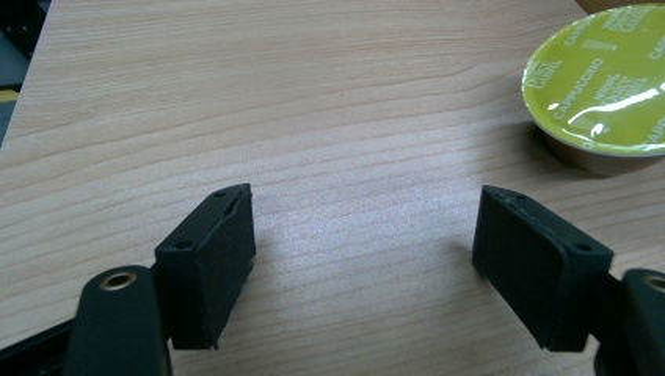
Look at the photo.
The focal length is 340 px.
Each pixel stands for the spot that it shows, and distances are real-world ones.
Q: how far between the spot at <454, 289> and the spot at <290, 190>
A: Around 6.1 cm.
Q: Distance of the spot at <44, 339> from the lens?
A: I'd say 5.7 cm.
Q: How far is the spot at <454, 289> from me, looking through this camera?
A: 10.1 cm, roughly.
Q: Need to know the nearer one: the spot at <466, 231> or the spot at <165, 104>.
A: The spot at <466, 231> is nearer.
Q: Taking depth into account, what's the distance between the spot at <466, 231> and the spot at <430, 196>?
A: Just about 1.6 cm.
